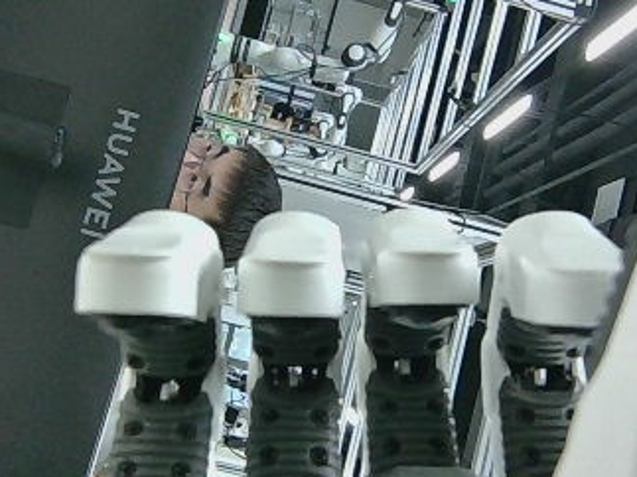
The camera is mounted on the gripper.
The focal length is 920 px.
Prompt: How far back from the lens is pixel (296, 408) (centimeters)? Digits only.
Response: 18.6

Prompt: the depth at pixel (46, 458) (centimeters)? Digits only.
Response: 68.3

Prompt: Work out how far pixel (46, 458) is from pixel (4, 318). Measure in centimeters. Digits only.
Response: 11.2

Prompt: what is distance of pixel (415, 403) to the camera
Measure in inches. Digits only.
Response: 7.6

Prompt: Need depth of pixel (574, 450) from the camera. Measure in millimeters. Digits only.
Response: 109

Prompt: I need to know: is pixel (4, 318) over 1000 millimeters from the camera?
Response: No

